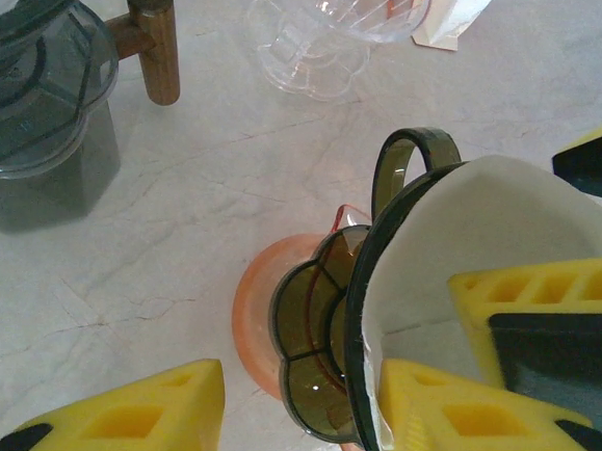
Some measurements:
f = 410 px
Estimate the camera's range to the spot at pixel (92,320).
22.0 centimetres.

Could you estimate how far the spot at pixel (6,14) is from the camera?
7.8 centimetres.

From where the camera stands, is the spot at pixel (292,257) or the spot at pixel (553,228) closer?
The spot at pixel (553,228).

Compute the depth of the spot at pixel (279,238) in camera coordinates.
27.1 centimetres.

